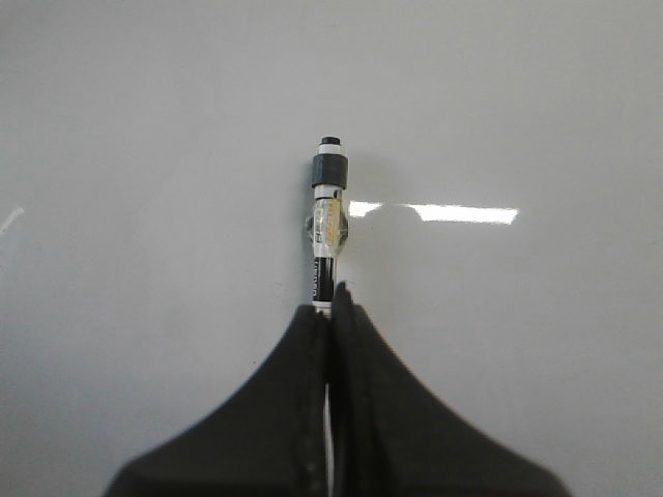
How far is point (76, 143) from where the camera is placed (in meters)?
0.357

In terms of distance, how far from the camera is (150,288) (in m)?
0.351

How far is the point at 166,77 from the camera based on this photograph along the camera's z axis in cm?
36.2

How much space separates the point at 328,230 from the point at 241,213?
0.268 ft

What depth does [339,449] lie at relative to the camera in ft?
0.293

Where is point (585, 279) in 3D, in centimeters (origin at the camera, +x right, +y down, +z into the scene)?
(17.7, 3.8, 35.8)

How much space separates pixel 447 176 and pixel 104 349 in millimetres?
265

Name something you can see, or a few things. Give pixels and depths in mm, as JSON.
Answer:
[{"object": "marker", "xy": [328, 212], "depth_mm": 302}]

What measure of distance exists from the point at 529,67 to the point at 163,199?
0.277 m

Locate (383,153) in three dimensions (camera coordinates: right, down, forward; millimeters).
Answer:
(37, -51, 361)

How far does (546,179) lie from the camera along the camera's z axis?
362 mm

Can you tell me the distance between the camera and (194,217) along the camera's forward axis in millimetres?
355

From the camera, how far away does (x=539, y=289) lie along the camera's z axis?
14.05 inches

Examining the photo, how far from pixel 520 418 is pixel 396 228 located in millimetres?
155

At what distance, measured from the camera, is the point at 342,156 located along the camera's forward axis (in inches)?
12.47
